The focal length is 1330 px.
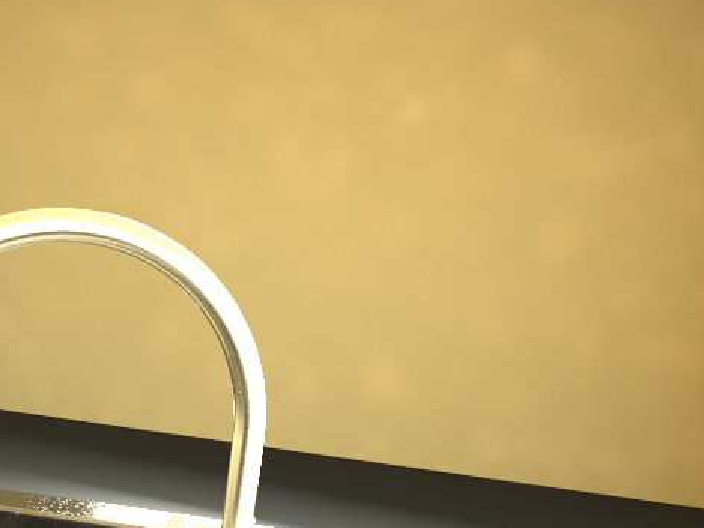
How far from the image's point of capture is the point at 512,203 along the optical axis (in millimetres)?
5972

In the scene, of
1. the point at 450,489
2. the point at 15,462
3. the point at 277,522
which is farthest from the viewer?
the point at 450,489

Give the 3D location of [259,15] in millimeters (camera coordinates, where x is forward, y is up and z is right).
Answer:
(5917, 1092, -410)

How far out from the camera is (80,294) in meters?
5.99

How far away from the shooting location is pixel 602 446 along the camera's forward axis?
604 cm

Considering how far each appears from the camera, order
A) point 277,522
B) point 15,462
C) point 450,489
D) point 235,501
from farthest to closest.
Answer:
point 450,489 > point 15,462 > point 277,522 > point 235,501

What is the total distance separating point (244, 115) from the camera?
5.94 meters

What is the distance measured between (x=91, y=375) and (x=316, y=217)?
1254 mm

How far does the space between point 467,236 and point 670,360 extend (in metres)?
1.06

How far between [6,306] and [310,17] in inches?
74.2

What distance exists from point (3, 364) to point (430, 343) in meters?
1.95

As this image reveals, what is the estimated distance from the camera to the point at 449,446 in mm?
6037

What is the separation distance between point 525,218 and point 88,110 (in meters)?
2.01

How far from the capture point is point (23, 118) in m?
5.95

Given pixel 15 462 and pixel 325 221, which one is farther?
pixel 325 221

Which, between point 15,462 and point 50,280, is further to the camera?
point 50,280

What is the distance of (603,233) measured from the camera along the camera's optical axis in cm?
598

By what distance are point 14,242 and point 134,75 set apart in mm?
5301

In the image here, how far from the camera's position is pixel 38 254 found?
598cm

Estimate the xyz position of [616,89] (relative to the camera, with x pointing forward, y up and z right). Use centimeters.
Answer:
(594, 76, 115)

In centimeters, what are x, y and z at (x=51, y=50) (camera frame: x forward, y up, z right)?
(593, 95, -134)

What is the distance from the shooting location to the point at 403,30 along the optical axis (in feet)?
19.4
